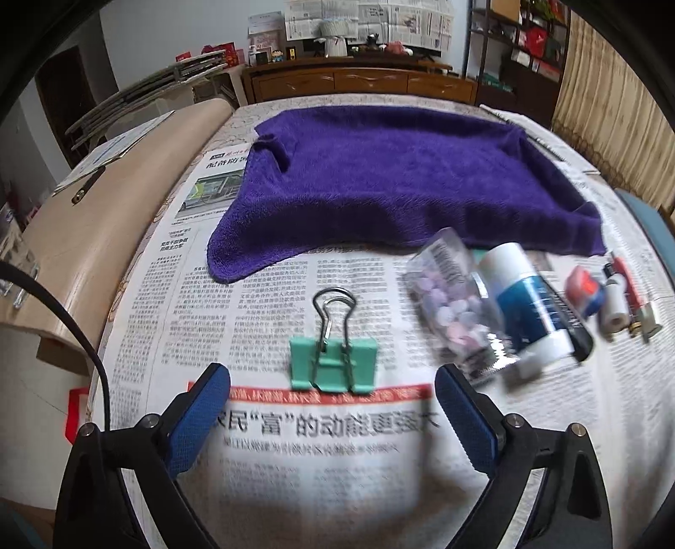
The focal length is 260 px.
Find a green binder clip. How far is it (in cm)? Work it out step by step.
Pixel: (329, 365)
Edge pixels: (291, 337), (376, 342)
Span in the image = sqrt((376 - 291)^2 + (342 - 337)^2) = 85 px
True span ≈ 3.9 cm
Depth = focal length * true span / span in the image = 260 * 3.9 / 85 = 11.9 cm
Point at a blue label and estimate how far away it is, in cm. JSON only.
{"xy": [530, 315], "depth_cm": 10.6}
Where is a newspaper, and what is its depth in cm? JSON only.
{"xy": [378, 469], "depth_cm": 10.1}
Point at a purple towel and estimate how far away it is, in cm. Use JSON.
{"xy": [395, 176], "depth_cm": 21.5}
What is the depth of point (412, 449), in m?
0.105
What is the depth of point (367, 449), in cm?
10.7
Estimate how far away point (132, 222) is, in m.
0.189
